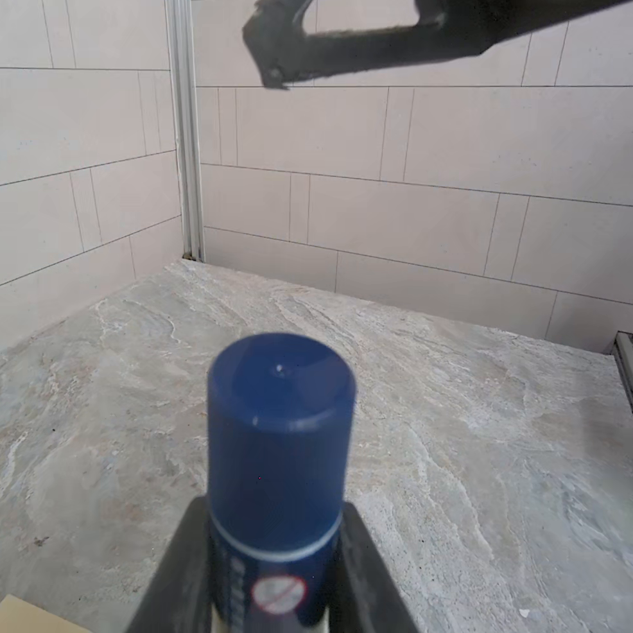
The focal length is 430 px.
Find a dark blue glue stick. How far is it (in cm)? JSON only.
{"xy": [282, 390], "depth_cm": 7.1}
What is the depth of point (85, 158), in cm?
67.2
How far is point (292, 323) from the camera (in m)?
0.631
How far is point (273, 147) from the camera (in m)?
0.771
